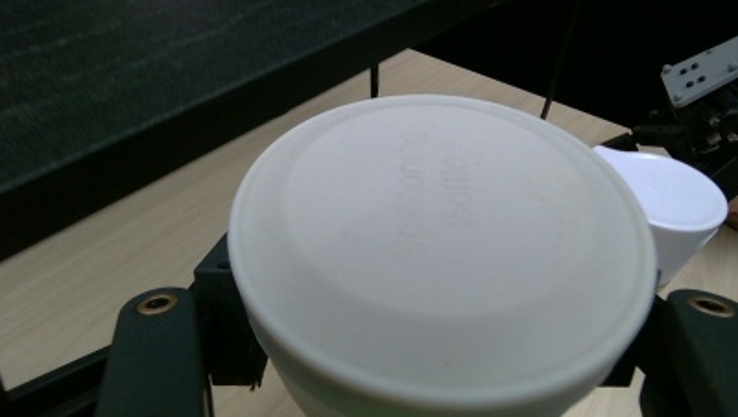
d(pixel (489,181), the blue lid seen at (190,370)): Not in the image.
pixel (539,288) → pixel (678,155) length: 30.0 cm.
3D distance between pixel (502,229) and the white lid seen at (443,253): 1.3 cm.
